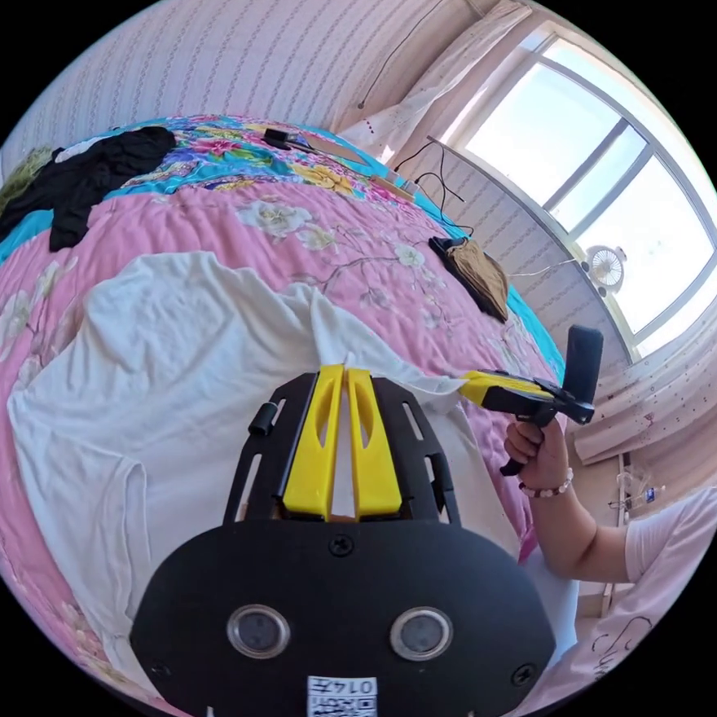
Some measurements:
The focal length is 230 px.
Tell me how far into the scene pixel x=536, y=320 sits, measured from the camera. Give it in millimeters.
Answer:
736 mm.
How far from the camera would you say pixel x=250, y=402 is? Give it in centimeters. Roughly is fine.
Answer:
18 cm.
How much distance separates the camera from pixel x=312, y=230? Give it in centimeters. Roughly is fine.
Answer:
33 cm.
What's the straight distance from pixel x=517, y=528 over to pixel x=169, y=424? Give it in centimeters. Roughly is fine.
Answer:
46 cm.
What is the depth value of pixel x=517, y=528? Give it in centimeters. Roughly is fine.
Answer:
24 cm.
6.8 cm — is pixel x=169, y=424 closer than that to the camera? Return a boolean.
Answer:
False
